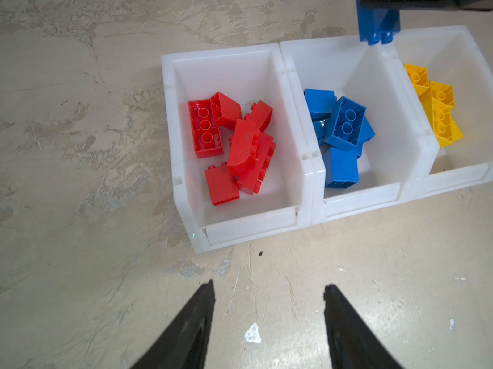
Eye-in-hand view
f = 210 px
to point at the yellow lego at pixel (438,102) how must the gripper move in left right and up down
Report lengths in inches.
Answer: 8.1 in to the right, 2.1 in up
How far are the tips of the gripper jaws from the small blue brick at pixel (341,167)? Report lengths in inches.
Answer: 7.0 in
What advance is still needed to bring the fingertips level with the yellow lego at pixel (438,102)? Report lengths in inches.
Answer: 7.9 in
